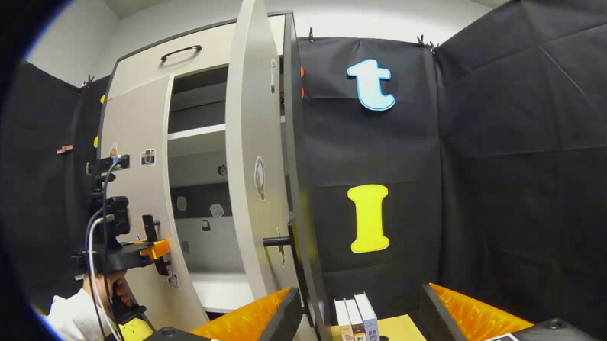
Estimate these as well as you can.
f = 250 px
Operator: Looking at this photo, what's the depth of the black handle seen at [181, 53] (cm)? Roughly is fine.
Robot: 24cm.
Operator: Does pixel [555, 102] appear closer to the camera than pixel [492, 44] in this picture? (Y/N)
Robot: Y.
Operator: How far is pixel [191, 197] from me, looking through this camera (cm)? Roughly is fine.
Robot: 39cm.
Operator: Find the depth of pixel [527, 281]. I need it in cm. Roughly is fine.
Robot: 22cm.
